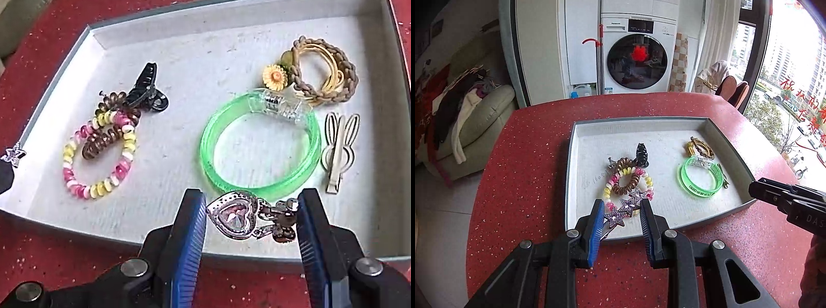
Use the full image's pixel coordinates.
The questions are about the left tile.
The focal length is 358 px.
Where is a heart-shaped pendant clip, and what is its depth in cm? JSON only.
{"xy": [238, 216], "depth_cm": 12.3}
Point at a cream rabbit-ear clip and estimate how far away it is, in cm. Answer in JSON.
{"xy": [339, 152], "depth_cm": 20.5}
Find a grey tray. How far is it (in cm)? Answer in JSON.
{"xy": [404, 120], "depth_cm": 18.8}
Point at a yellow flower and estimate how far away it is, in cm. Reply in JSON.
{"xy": [274, 77], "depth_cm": 24.2}
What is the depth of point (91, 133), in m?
0.260
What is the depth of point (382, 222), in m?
0.175
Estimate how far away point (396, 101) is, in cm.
20.6
